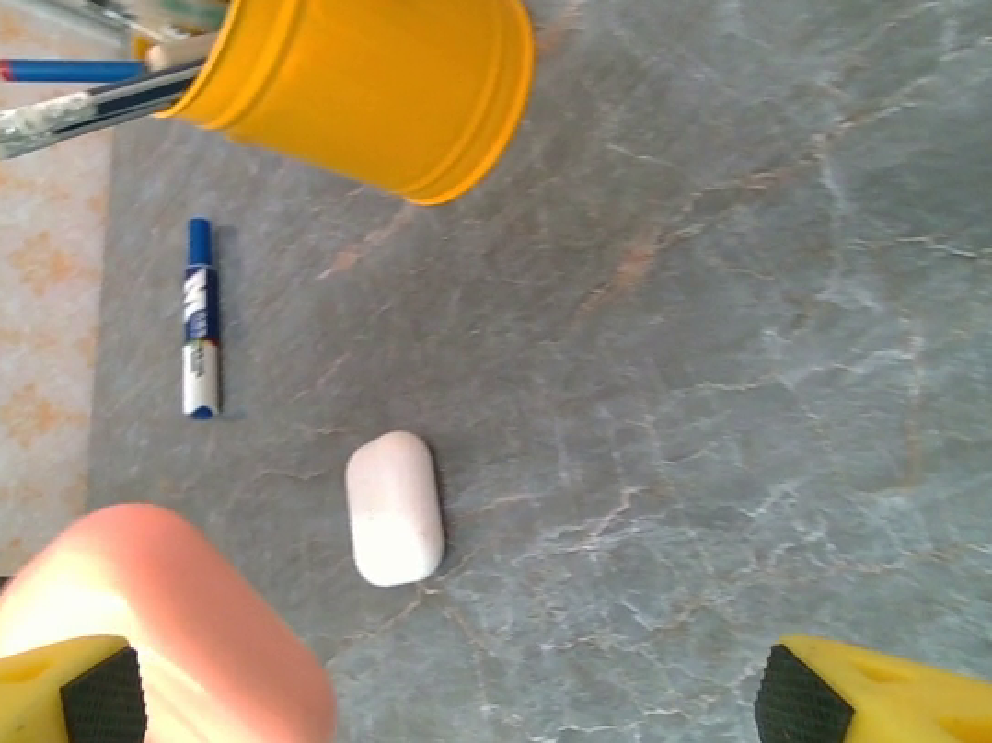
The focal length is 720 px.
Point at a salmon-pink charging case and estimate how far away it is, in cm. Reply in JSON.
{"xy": [242, 708], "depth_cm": 11.5}
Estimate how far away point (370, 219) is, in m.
0.340
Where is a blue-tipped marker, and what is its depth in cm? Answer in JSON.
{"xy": [201, 289], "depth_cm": 44.2}
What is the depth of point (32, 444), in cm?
66.0
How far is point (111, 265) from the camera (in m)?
0.617
